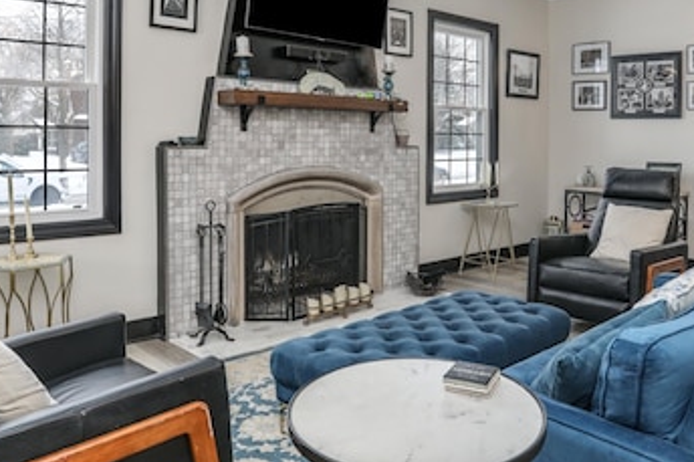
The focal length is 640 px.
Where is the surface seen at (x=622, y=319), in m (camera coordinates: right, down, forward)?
(0.91, 0.29, 2.10)

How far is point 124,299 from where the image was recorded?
4.02 metres

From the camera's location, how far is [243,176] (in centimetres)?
432

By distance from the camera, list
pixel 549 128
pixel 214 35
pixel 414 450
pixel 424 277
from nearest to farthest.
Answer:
pixel 414 450
pixel 214 35
pixel 424 277
pixel 549 128

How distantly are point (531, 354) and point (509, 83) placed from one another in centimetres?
389

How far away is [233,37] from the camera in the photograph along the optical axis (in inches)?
163

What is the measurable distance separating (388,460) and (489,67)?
5.21 m

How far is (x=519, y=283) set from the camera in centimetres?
543

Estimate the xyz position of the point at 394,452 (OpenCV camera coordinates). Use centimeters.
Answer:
(10, 46, 143)

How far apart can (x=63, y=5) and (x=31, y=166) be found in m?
0.93

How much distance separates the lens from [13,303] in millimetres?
3639

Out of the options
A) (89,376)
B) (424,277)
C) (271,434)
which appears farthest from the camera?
(424,277)

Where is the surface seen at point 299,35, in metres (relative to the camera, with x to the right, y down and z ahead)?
(-0.33, -1.38, 4.41)

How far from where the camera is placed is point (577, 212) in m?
6.35

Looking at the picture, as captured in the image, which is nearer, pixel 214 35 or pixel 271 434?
pixel 271 434

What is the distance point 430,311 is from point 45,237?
2.16m

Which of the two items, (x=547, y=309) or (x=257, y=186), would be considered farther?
(x=257, y=186)

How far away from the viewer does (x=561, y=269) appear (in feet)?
13.4

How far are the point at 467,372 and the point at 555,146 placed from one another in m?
5.39

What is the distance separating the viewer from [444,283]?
215 inches

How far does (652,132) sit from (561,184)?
1089mm

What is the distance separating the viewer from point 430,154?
5.61m
